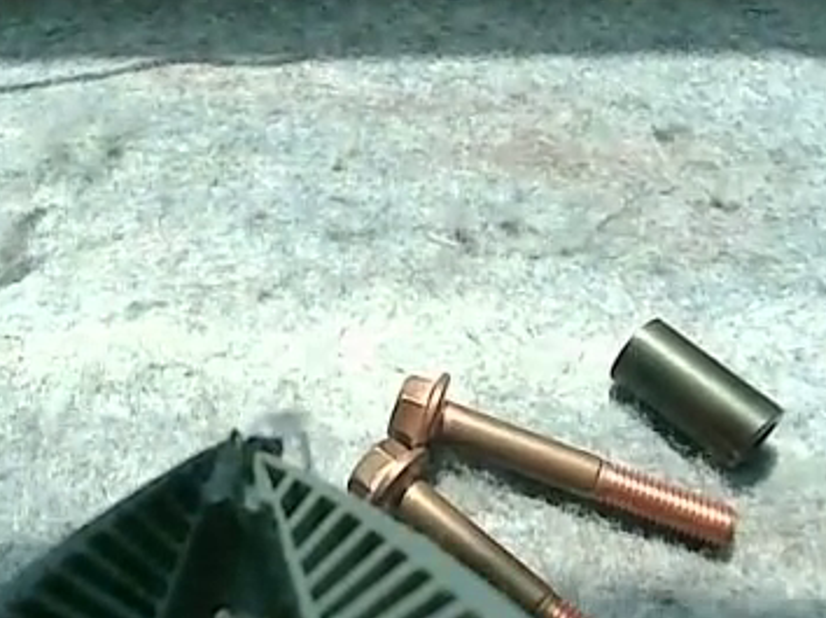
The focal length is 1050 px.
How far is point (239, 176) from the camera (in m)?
0.296
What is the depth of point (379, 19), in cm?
34.4
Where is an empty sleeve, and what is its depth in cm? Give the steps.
Location: (701, 392)
Opposite edges: (670, 427), (718, 361)
Apparent span = sqrt((718 - 670)^2 + (427 - 361)^2) = 82 px
Real span: about 1.8 cm
Depth = focal length * real span / apparent span = 1050 * 1.8 / 82 = 23.0 cm
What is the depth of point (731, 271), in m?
0.272
